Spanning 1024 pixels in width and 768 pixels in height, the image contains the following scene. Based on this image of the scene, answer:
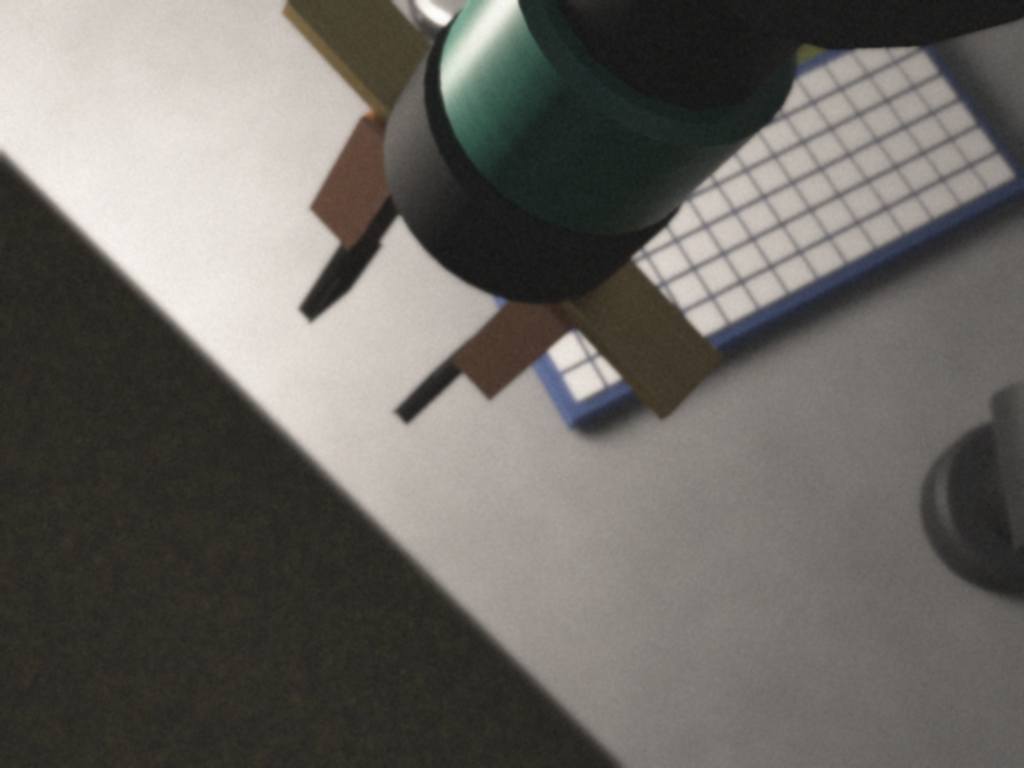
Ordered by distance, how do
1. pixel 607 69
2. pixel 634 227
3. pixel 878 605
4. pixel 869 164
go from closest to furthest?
1. pixel 607 69
2. pixel 634 227
3. pixel 878 605
4. pixel 869 164

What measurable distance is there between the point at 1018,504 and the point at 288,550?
3.710ft

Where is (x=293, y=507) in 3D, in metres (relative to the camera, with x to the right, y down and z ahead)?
(-0.267, 0.151, 1.620)

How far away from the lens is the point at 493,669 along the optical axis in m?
1.560

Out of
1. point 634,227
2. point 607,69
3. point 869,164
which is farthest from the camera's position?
point 869,164

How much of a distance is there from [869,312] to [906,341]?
0.026 meters

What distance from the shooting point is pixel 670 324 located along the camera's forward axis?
0.326 metres

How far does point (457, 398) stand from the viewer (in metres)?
0.721

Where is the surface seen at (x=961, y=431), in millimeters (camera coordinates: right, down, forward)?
(243, 26, 718)

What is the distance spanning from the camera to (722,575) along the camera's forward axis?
2.269 ft

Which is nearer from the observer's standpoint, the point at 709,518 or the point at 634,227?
the point at 634,227

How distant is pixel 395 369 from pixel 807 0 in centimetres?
54.0

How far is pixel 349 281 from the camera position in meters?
0.402

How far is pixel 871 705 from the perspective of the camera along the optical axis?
67.1 centimetres

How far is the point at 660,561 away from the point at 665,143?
47.1 cm

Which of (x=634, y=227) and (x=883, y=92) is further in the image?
(x=883, y=92)

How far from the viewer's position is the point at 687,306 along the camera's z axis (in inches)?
28.36

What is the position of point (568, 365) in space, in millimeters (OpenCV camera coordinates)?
(30, -10, 708)

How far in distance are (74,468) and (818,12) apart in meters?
1.553

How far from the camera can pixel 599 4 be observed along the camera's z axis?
0.766 feet

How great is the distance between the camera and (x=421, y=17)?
0.773 metres

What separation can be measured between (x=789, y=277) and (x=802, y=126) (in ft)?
0.310

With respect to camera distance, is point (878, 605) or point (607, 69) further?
point (878, 605)
